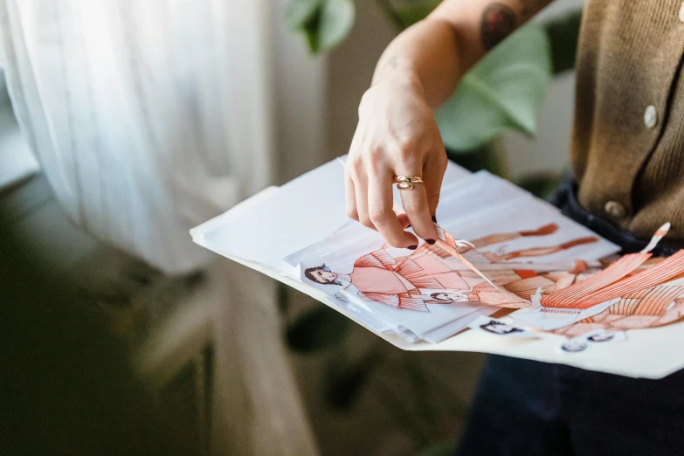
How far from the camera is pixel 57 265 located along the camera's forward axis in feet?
1.67

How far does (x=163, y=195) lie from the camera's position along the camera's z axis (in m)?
0.71

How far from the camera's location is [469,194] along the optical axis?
0.59 meters

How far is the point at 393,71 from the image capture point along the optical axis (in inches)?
20.5

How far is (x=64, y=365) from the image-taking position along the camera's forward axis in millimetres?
493

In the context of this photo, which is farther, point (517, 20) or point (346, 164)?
point (517, 20)

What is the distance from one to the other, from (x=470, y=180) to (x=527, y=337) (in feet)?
0.79

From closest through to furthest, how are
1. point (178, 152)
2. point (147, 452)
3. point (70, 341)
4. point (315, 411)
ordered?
point (70, 341), point (147, 452), point (178, 152), point (315, 411)

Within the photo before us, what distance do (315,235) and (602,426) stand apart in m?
0.35

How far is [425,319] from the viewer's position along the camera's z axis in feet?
1.44

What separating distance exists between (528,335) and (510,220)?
19 centimetres

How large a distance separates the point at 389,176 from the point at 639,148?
27 cm

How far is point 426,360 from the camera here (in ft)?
4.71

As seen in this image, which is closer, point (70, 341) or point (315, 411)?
point (70, 341)

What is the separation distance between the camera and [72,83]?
22.0 inches

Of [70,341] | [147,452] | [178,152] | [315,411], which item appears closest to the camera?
[70,341]

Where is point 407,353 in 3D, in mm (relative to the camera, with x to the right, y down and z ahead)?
(143, 273, 1272)

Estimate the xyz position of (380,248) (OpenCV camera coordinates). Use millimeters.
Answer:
(33, 18, 500)

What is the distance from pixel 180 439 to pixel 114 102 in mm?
383

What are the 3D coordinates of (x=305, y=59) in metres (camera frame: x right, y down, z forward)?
(-0.07, -0.30, 1.04)

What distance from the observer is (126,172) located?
2.11 feet

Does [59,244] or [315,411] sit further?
[315,411]

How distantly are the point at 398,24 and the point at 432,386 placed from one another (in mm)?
869
